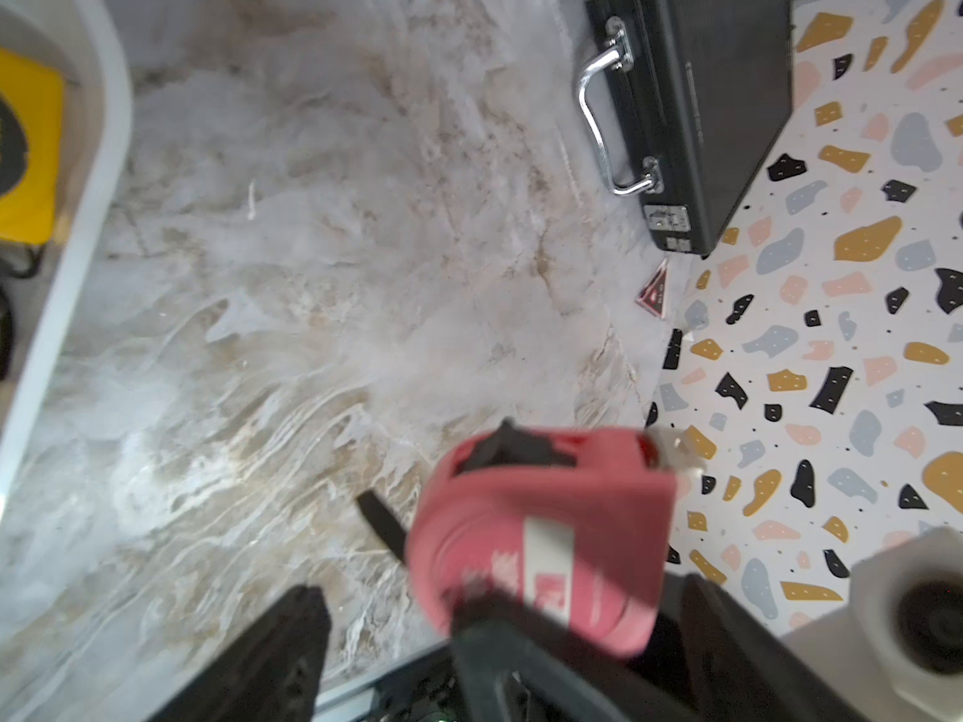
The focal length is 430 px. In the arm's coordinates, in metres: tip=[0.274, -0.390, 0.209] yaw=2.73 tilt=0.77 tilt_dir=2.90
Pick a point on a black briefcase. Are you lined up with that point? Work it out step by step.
Black briefcase: pixel (691, 27)
Where the gripper would land if it went straight down: (499, 601)
Offset right in the picture ≈ 0.289 m
Offset up in the picture ≈ 0.182 m
Picture right, in the arm's axes = (cos(yaw), sin(yaw)) = (cos(2.73), sin(2.73)) = (-0.916, 0.400)
Picture up, in the arm's axes = (-sin(yaw), cos(yaw)) = (-0.400, -0.916)
Move = offset right × picture right + offset up × picture up = 0.289 × (-0.916, 0.400) + 0.182 × (-0.400, -0.916) = (-0.338, -0.051) m
Target = tip + move = (0.274, -0.390) + (-0.338, -0.051) = (-0.064, -0.441) m
Length of the move = √((-0.338)² + (-0.051)²) = 0.342 m
Lined up (within 0.02 m)? 0.342 ≥ 0.02, so no
